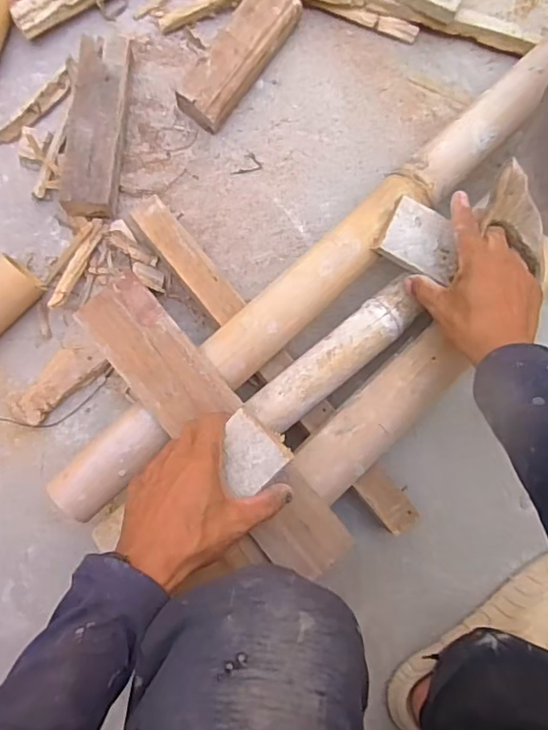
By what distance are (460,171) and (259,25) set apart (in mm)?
308

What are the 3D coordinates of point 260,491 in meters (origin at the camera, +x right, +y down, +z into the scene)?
(-0.011, 0.108, 0.459)

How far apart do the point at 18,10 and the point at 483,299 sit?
0.652m

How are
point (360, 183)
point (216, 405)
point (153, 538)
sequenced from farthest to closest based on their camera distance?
point (360, 183) → point (216, 405) → point (153, 538)

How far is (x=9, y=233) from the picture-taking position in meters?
0.691

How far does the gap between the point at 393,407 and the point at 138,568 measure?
298mm

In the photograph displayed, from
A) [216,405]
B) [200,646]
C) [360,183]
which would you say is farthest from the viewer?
[360,183]

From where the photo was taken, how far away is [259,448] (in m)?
0.463

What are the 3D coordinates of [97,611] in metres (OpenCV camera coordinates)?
(-0.119, 0.166, 0.363)

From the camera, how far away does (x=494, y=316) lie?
478 mm

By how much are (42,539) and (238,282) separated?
40.3 centimetres

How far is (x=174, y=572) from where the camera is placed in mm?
398

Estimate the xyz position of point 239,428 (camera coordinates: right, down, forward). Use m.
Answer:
(-0.029, 0.055, 0.468)

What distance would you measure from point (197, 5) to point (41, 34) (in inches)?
7.89

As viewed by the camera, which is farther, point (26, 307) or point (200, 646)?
point (26, 307)

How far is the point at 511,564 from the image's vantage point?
2.233 feet

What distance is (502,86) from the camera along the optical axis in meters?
0.631

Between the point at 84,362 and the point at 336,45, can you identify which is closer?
the point at 84,362

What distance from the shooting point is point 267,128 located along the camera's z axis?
0.717m

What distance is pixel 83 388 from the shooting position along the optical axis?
0.670m

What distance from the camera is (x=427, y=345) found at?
1.908 ft

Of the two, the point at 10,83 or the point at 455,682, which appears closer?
the point at 455,682

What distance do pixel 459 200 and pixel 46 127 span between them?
20.54 inches
